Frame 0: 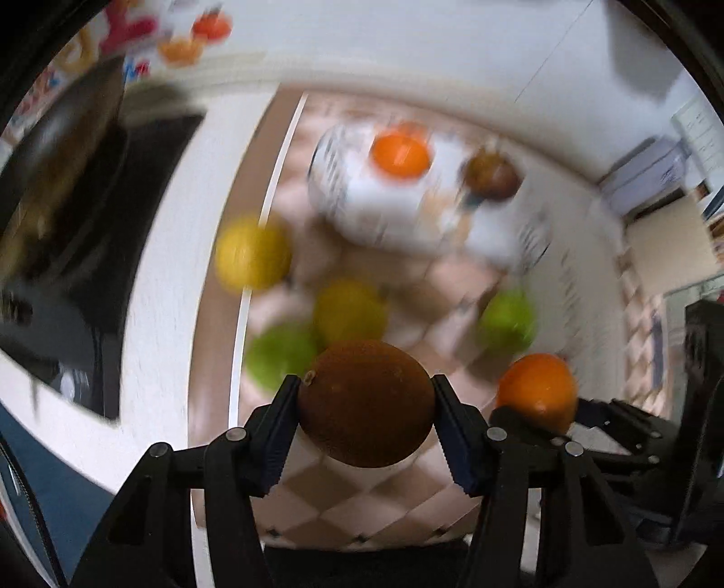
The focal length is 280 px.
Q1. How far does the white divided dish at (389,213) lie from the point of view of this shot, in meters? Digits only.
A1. 0.260

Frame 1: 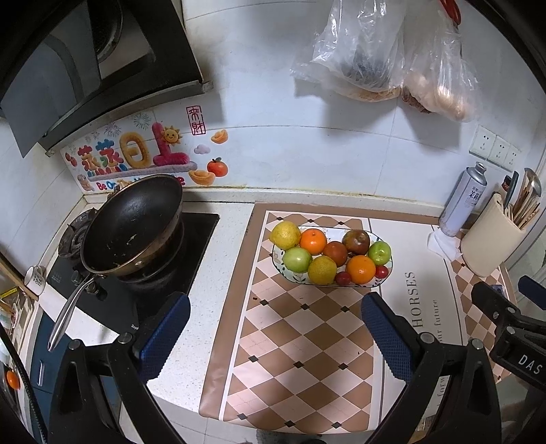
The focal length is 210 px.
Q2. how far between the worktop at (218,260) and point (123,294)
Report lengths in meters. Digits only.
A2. 0.284

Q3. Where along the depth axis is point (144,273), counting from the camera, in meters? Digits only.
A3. 0.390

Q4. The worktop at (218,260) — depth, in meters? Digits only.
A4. 0.492

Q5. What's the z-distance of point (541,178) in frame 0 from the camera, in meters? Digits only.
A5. 0.334

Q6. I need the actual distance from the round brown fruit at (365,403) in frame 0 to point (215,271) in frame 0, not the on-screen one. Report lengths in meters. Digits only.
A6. 0.207

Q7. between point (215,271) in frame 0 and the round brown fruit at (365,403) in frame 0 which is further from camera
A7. point (215,271) in frame 0

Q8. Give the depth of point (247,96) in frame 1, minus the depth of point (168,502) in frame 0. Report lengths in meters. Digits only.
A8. 0.347

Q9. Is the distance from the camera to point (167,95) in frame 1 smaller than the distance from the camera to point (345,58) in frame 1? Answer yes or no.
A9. No

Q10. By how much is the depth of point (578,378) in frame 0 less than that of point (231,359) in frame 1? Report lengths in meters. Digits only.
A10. 0.068

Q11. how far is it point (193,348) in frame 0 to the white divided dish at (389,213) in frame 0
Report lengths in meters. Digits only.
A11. 0.224

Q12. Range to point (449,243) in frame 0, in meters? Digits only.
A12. 0.259

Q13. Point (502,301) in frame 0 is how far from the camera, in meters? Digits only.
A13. 0.219

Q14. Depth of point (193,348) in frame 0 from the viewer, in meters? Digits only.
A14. 0.212

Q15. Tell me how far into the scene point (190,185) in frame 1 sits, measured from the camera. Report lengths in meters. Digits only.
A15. 0.618

